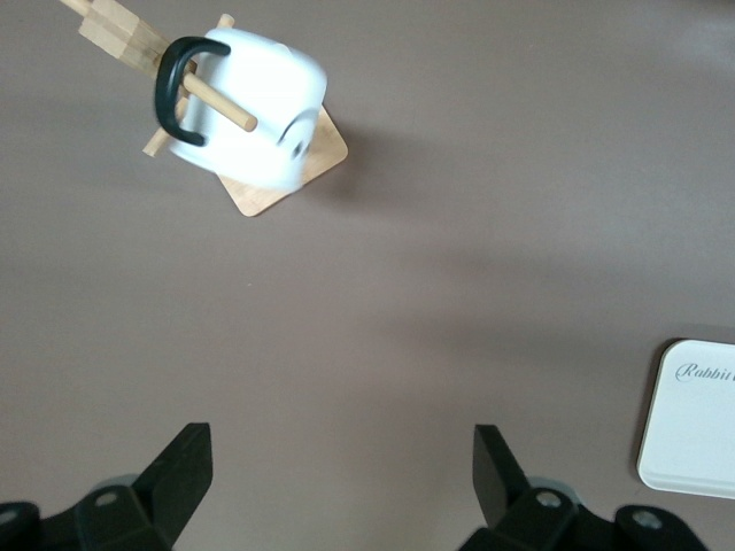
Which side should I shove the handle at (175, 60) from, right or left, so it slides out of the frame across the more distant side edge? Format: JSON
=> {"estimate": "left"}
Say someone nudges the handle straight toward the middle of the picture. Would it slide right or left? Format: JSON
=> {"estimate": "right"}
